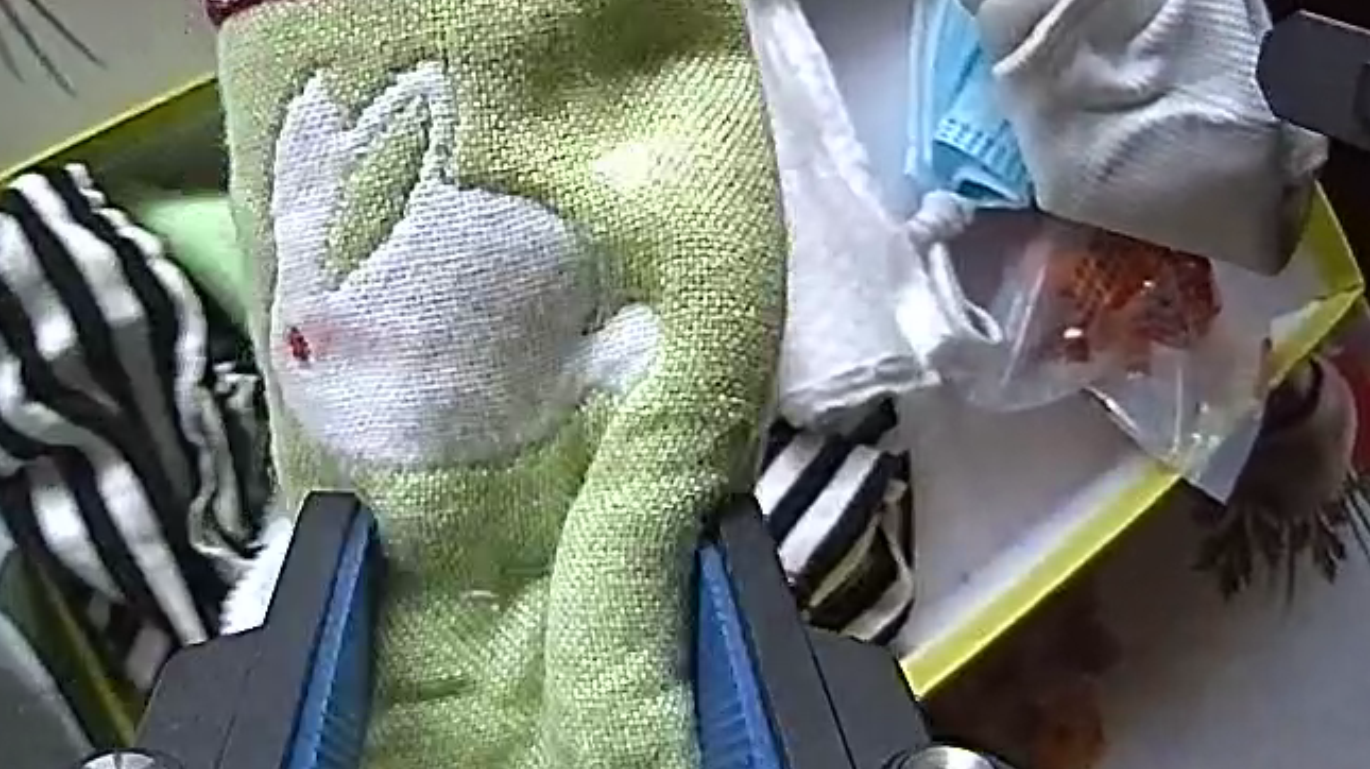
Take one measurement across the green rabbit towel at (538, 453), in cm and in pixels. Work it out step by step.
Real size ≈ 4.6 cm
Edges: (279, 485), (760, 427)
Apparent size = √((760 - 279)² + (485 - 427)²) = 484 px
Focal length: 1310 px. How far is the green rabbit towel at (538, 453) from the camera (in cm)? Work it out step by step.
Depth = focal length × real size / apparent size = 1310 × 4.6 / 484 = 12.5 cm
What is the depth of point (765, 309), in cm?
12.2
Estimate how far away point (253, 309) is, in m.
0.127
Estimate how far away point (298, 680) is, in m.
0.093
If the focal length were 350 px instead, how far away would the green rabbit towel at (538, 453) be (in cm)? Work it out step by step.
Depth = focal length × real size / apparent size = 350 × 4.6 / 484 = 3.3 cm
